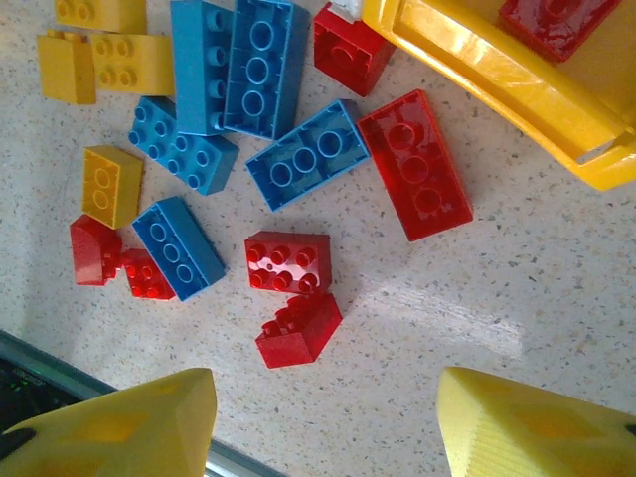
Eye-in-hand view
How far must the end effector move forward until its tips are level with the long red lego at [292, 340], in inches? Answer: 3.7 in
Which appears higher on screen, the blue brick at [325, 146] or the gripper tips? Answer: the blue brick at [325, 146]
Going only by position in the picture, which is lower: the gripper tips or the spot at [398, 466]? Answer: the spot at [398, 466]
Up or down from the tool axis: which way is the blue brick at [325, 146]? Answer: up
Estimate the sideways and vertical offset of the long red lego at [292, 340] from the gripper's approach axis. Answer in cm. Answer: left by 1.6 cm, down by 6.6 cm
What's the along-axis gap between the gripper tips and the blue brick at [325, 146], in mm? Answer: 129 mm
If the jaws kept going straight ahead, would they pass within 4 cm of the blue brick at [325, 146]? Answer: yep
